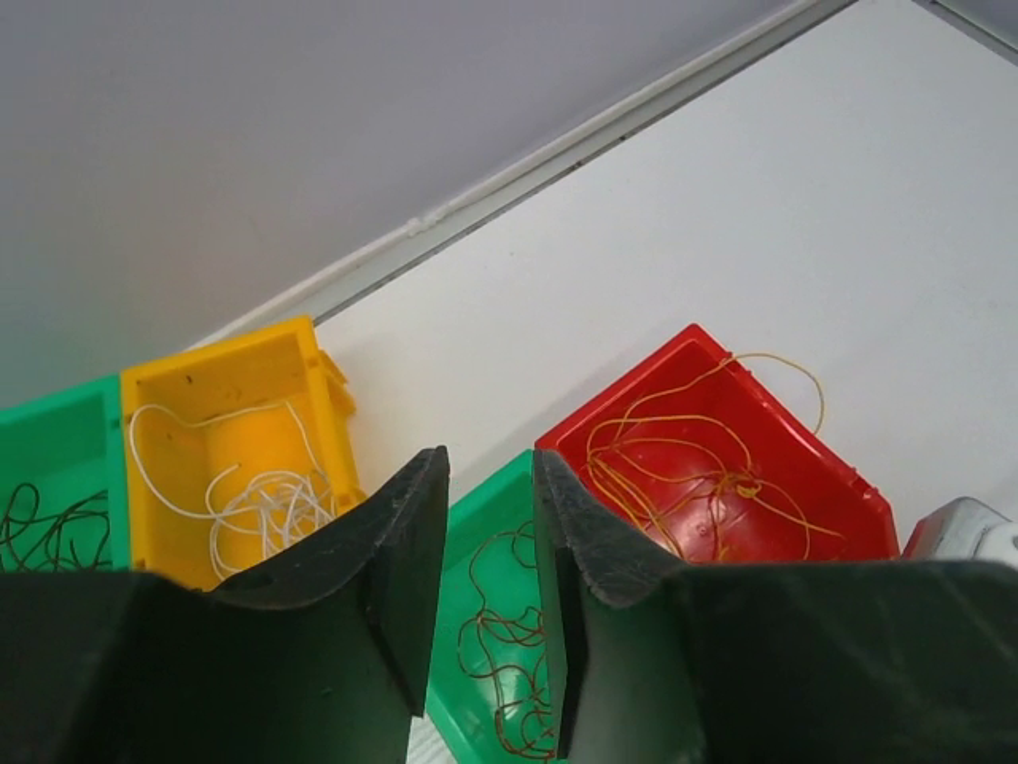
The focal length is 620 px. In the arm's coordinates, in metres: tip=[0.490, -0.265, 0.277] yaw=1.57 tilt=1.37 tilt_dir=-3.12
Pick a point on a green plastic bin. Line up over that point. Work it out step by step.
Green plastic bin: at (61, 441)
Going straight down, the gripper lands at: (541, 610)
Gap right in the picture ≈ -0.302 m
Gap up in the picture ≈ 0.098 m
Picture right, in the arm's axes = (cos(yaw), sin(yaw)) = (cos(1.57), sin(1.57)) = (0.001, 1.000)
Picture up, in the arm's axes = (-sin(yaw), cos(yaw)) = (-1.000, 0.001)
Move = gap right * picture right + gap up * picture up = -0.302 * (0.001, 1.000) + 0.098 * (-1.000, 0.001) = (-0.098, -0.302) m
New position = tip + move = (0.490, -0.265) + (-0.098, -0.302) = (0.392, -0.567) m
Length of the move = sqrt((-0.098)^2 + (-0.302)^2) = 0.318 m
Lined up to begin with (within 0.02 m)? 0.318 >= 0.02, so no
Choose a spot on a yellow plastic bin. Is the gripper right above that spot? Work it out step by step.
Yellow plastic bin: at (220, 414)
Going straight down, the gripper lands at: (541, 610)
Gap right in the picture ≈ -0.224 m
Gap up in the picture ≈ 0.133 m
Picture right, in the arm's axes = (cos(yaw), sin(yaw)) = (cos(1.57), sin(1.57)) = (0.001, 1.000)
Picture up, in the arm's axes = (-sin(yaw), cos(yaw)) = (-1.000, 0.001)
Move = gap right * picture right + gap up * picture up = -0.224 * (0.001, 1.000) + 0.133 * (-1.000, 0.001) = (-0.133, -0.224) m
New position = tip + move = (0.490, -0.265) + (-0.133, -0.224) = (0.357, -0.489) m
Length of the move = sqrt((-0.133)^2 + (-0.224)^2) = 0.261 m
Lined up (within 0.02 m)? 0.261 >= 0.02, so no
